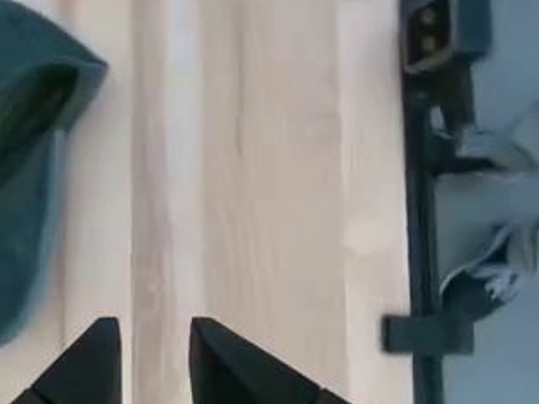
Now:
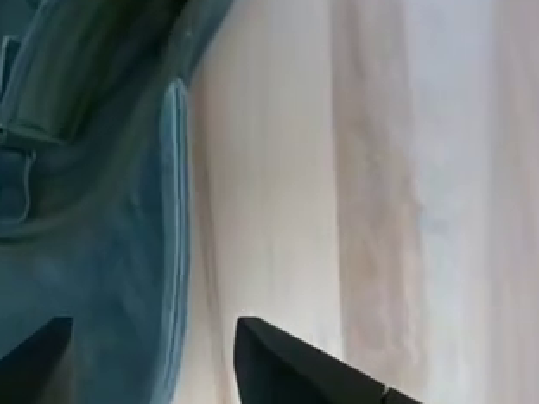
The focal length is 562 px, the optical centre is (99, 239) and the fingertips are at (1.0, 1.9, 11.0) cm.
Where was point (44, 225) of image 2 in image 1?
out of view
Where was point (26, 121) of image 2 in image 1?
out of view
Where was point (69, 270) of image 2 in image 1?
out of view
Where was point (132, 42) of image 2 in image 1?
[31, 123]
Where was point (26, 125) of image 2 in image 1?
out of view
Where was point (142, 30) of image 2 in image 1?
[38, 118]
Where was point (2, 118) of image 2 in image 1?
out of view
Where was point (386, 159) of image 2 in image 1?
[156, 200]
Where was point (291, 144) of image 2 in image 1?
[109, 186]
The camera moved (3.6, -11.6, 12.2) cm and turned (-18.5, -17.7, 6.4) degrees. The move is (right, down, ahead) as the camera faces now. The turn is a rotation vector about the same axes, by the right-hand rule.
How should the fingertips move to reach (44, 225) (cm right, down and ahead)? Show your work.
Same point in image 1: out of view, so can't triangulate
Depth by eye: about 19.7 cm
Right of the camera = (x - centre x) * depth / focal length = (44 - 99) * 19.7 / 562 = -1.9 cm
Down from the camera = (y - centre y) * depth / focal length = (225 - 239) * 19.7 / 562 = -0.5 cm
From the fingertips = (right, down, depth) - fingertips = (-1.9, -0.5, 19.7) - (1.0, 1.9, 11.0) = (-2.9, -2.4, 8.7) cm
Is that point where the fingertips would close? no
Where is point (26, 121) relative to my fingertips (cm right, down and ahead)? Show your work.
Same point in image 1: out of view, so can't triangulate
Depth by eye: about 18.0 cm
Right of the camera = (x - centre x) * depth / focal length = (26 - 99) * 18.0 / 562 = -2.3 cm
Down from the camera = (y - centre y) * depth / focal length = (121 - 239) * 18.0 / 562 = -3.8 cm
From the fingertips = (right, down, depth) - fingertips = (-2.3, -3.8, 18.0) - (1.0, 1.9, 11.0) = (-3.3, -5.7, 7.0) cm
Is that point where the fingertips would close? no
